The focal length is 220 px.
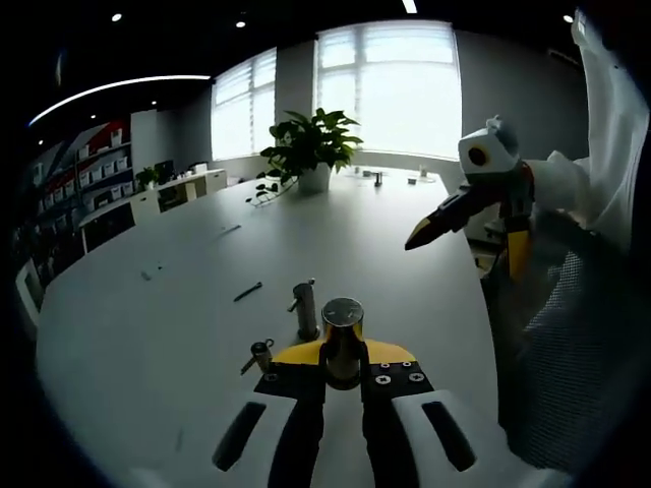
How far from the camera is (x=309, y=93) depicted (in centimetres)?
220.8

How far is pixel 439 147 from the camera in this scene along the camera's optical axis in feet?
6.582

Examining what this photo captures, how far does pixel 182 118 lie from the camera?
3.302 m

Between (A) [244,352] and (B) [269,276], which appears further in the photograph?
(B) [269,276]

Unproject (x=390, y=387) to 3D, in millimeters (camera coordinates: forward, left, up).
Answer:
(66, -18, -51)

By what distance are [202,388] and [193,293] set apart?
0.178m

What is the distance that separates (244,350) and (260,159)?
330.9 centimetres

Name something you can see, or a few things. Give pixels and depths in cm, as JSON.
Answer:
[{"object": "held pin", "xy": [343, 329], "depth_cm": 9.3}]

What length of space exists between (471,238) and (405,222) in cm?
205.4

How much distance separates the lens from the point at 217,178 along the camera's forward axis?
269.6 centimetres

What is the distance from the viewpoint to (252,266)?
35.8 cm

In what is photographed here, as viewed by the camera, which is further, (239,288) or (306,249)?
(306,249)

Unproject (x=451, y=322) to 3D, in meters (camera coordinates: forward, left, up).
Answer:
(0.238, -0.142, -0.095)

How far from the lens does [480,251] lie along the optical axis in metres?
1.946

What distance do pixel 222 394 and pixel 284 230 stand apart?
0.403 m

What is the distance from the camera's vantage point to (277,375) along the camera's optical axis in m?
0.073

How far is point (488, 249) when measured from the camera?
1971 mm

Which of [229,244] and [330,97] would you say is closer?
[229,244]
